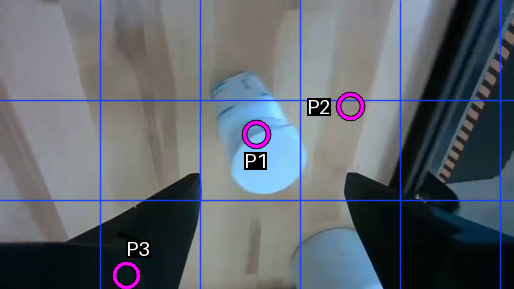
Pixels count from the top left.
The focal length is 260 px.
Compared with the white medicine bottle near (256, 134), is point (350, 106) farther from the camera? yes
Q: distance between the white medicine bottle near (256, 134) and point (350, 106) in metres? 0.140
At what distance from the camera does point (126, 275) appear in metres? 0.055
